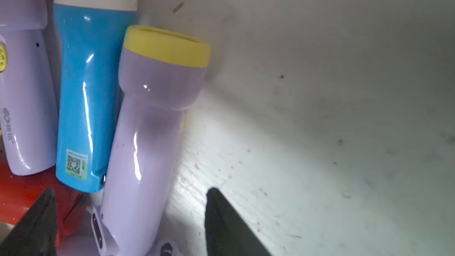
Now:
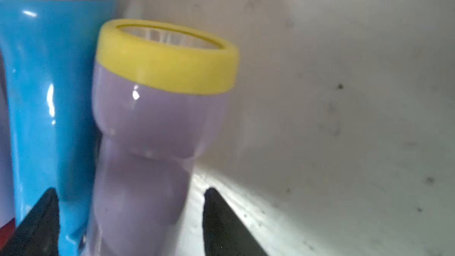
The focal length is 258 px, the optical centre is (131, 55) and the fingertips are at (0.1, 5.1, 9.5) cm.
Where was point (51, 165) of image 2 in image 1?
[88, 119]
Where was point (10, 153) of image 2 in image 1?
[58, 114]
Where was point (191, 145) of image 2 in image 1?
[181, 100]
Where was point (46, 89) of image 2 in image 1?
[91, 66]
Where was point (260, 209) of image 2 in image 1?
[229, 165]
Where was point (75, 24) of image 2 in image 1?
[111, 25]
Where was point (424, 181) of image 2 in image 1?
[336, 142]
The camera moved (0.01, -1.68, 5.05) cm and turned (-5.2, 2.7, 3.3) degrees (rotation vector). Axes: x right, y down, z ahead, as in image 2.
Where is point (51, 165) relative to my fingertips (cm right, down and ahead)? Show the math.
In image 1: (88, 119)
Lens distortion: small
Corrected for the turn = (88, 119) rotated by (5.2, -2.7, -3.3) degrees = (79, 98)
Disparity in y = 98 - 165 = -67 px
Pixels from centre = 98 - 55 = 43 px
Depth = (focal length · move down - pixels from centre · move ahead) / disparity = (258 · (-1.68) - 43 · 5.05) / (-67) = (-433.44 - 217.15) / (-67) = -650.59 / (-67) = 9.7 cm
Right of the camera ≈ -3.0 cm
Down from the camera ≈ 3.9 cm
Offset = (right, down, depth) - fingertips = (-3.0, 3.9, 9.7) - (0.1, 5.1, 9.5) = (-3.1, -1.2, 0.2) cm
Would the fingertips close on that exact spot? maybe
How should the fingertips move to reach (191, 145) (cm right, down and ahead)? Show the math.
In image 1: (181, 100)
Lens distortion: small
Corrected for the turn = (181, 100) rotated by (5.2, -2.7, -3.3) degrees = (170, 73)
Disparity in y = 73 - 145 = -72 px
Pixels from centre = 73 - 55 = 18 px
Depth = (focal length · move down - pixels from centre · move ahead) / disparity = (258 · (-1.68) - 18 · 5.05) / (-72) = (-433.44 - 90.9) / (-72) = -524.34 / (-72) = 7.3 cm
Right of the camera = (x - centre x) · depth / focal length = (191 - 131) · 7.3 / 258 = 1.7 cm
Down from the camera = (y - centre y) · depth / focal length = (145 - 55) · 7.3 / 258 = 2.5 cm
Offset = (right, down, depth) - fingertips = (1.7, 2.5, 7.3) - (0.1, 5.1, 9.5) = (1.6, -2.6, -2.2) cm
Would the fingertips close on that exact spot? no
